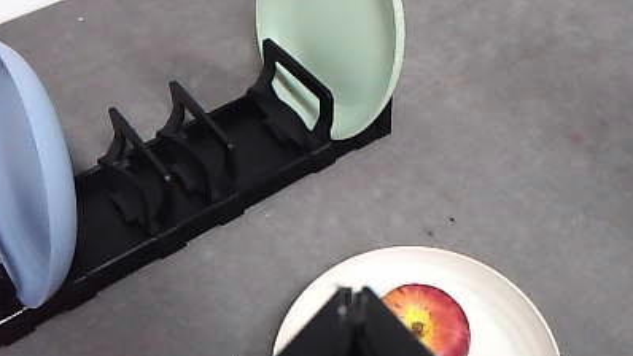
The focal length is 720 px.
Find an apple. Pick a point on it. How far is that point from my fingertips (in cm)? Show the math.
Where the fingertips would meet: pixel (353, 310), depth ≈ 13.3 cm
Apple: pixel (434, 318), depth ≈ 54.0 cm
Ahead = object depth - fingertip depth = 54.0 - 13.3 = 40.7 cm
Right of the fingertips ≈ 6.1 cm
Down from the fingertips ≈ 8.9 cm
Straight-line distance = sqrt(ahead^2 + right^2 + down^2) = sqrt(40.7^2 + 6.1^2 + 8.9^2) = 42.1 cm
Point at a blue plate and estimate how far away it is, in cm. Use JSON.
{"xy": [18, 170], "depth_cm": 56.4}
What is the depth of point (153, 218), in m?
0.593
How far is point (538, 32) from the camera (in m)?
0.792
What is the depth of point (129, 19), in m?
0.823
